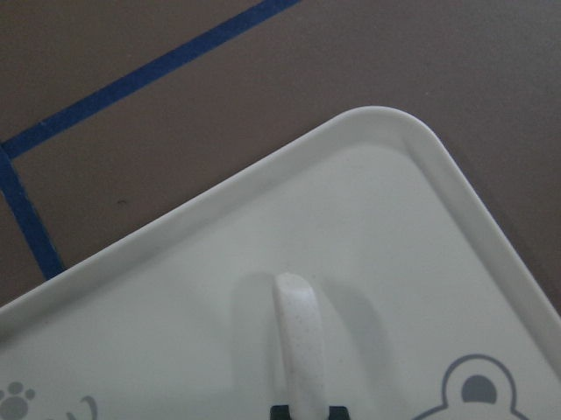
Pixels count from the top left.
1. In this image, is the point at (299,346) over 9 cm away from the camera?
yes
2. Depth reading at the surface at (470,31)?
21.1 cm
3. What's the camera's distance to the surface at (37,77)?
20.2 cm
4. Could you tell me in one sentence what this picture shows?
A white tray with a paw print and cartoon drawing lies on a brown surface marked with blue lines, and a slim white object with a rounded end extends over it from the bottom edge.
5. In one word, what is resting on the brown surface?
Tray
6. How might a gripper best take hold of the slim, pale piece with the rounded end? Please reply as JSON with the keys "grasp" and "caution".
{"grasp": "close the jaws across its narrow width", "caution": "use a gentle, steady grip so it does not slip or twist"}
